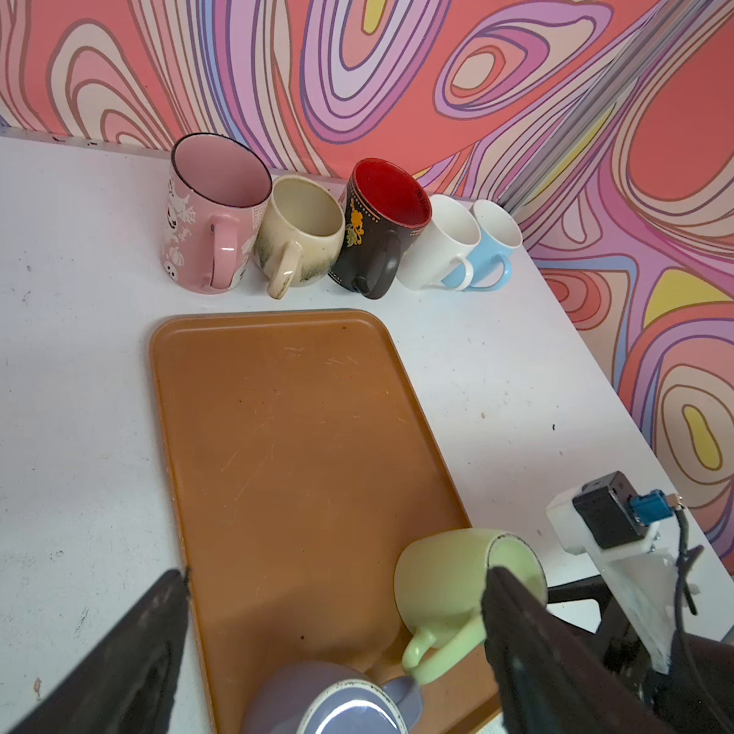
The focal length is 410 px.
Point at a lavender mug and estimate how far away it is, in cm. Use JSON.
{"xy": [317, 696], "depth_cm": 22.7}
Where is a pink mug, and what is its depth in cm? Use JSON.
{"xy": [219, 179], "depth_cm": 39.7}
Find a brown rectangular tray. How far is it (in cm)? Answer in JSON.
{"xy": [309, 478], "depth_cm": 37.7}
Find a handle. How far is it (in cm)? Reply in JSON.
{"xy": [289, 261], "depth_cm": 39.6}
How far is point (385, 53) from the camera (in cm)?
53.8
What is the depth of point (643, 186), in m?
0.67
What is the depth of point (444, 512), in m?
0.42
